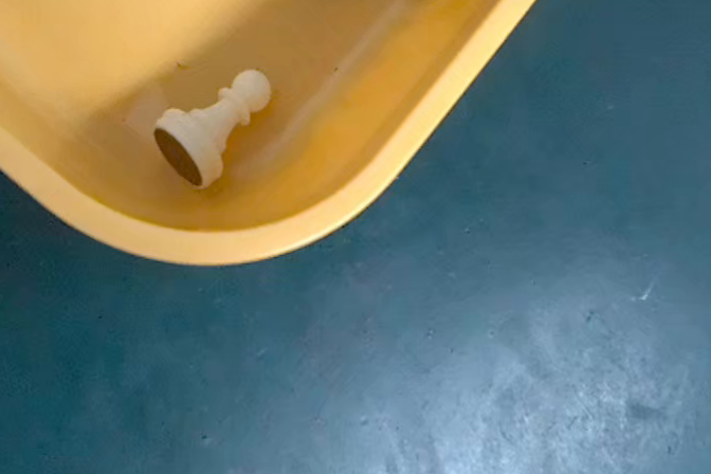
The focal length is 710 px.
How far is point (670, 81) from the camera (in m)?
0.220
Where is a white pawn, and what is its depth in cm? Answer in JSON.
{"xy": [189, 129], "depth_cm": 17.6}
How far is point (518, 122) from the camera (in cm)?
21.1
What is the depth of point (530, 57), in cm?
21.3
